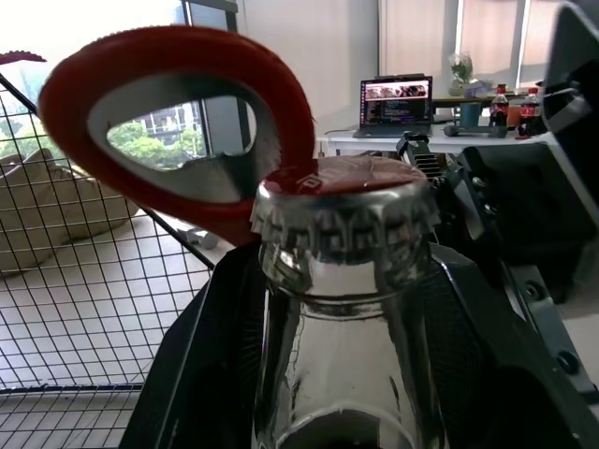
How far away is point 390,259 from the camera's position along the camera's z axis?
6.4 centimetres

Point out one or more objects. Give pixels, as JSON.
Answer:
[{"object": "red bottle opener", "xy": [168, 122]}]

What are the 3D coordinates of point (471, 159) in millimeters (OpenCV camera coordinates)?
(53, -21, 114)

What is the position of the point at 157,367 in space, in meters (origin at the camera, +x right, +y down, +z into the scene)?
(-0.024, 0.024, 0.062)

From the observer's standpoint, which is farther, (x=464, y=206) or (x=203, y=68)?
(x=464, y=206)

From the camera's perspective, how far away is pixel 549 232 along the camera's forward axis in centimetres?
11.3

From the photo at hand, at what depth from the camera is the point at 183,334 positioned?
65mm

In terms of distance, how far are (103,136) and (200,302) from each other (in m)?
0.035

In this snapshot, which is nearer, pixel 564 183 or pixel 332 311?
pixel 332 311

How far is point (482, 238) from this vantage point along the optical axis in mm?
118

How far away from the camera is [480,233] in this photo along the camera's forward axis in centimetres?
11.8

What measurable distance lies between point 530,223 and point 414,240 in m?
0.072

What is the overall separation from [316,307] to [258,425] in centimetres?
3.0

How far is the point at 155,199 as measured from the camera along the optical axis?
72mm

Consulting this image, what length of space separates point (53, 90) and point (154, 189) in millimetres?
23

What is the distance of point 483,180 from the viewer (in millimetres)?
115

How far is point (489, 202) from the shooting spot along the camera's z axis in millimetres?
117

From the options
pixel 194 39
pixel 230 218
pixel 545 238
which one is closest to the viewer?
pixel 194 39
